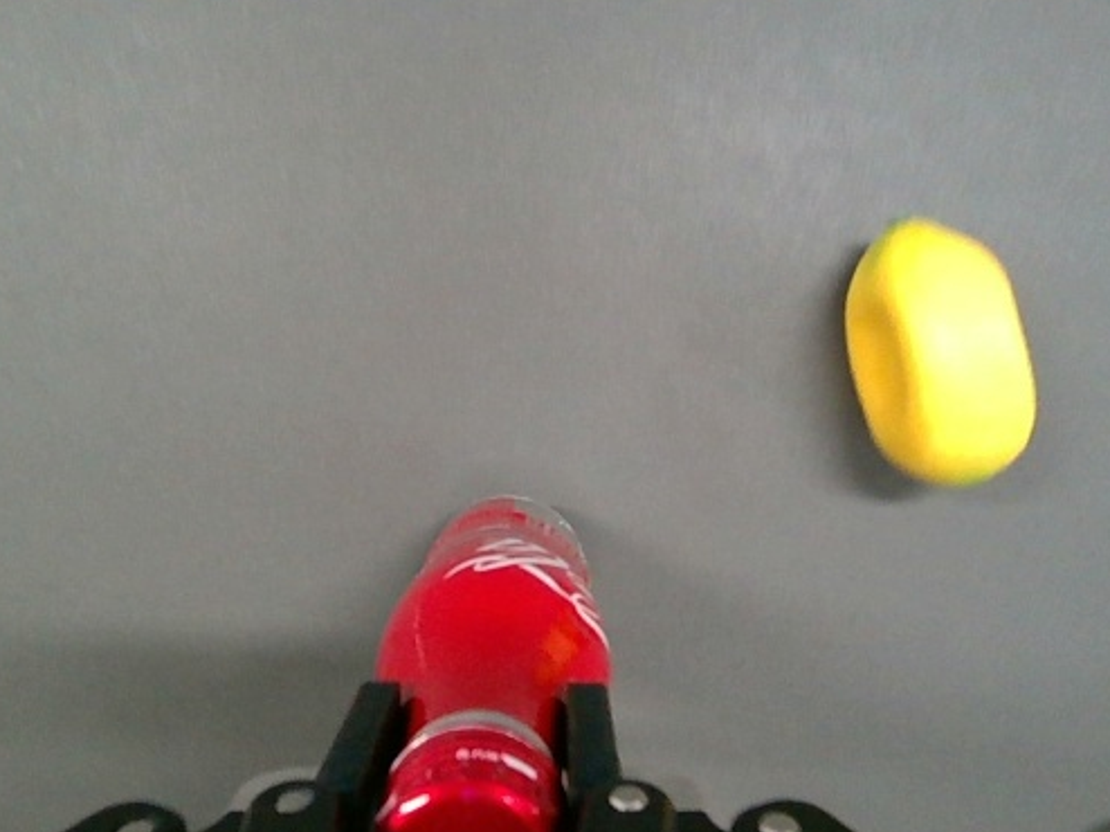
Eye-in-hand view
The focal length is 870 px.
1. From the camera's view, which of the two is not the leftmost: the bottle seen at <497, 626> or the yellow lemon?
The yellow lemon
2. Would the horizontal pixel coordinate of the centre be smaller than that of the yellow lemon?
Yes
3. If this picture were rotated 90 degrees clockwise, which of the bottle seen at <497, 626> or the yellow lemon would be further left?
The bottle
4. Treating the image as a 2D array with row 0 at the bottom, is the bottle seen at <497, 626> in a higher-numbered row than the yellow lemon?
No
